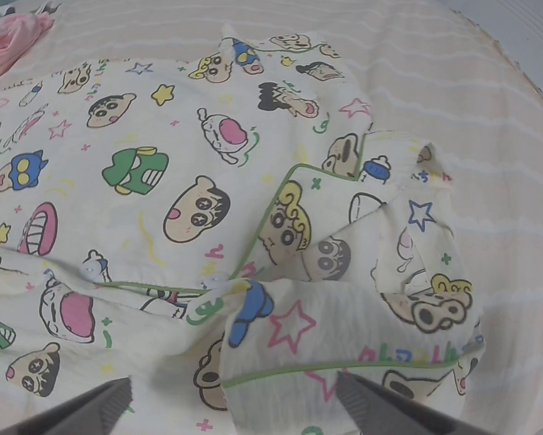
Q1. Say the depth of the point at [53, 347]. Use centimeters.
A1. 8.9

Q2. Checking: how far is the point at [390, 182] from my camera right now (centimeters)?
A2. 15.9

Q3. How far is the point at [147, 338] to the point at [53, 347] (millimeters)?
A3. 70

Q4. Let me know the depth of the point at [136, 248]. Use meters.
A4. 0.133

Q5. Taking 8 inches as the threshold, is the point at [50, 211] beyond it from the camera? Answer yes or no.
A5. No

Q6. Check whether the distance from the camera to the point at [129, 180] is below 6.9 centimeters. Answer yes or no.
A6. No

